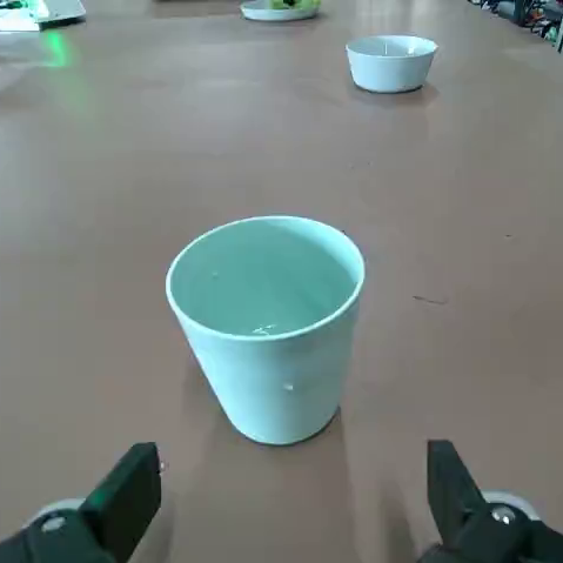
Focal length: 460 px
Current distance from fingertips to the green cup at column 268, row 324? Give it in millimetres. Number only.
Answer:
94
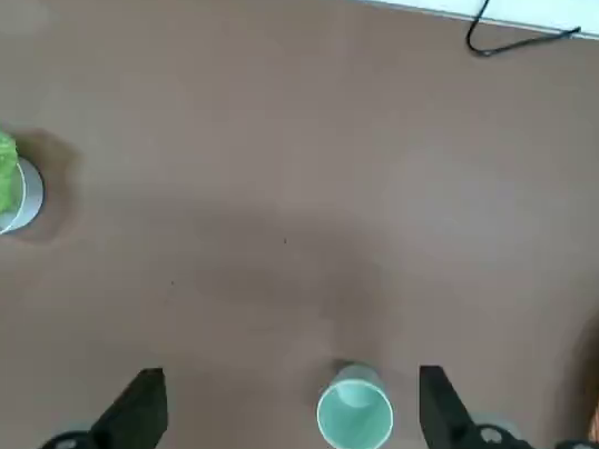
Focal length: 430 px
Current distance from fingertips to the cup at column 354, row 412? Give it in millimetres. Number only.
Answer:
400
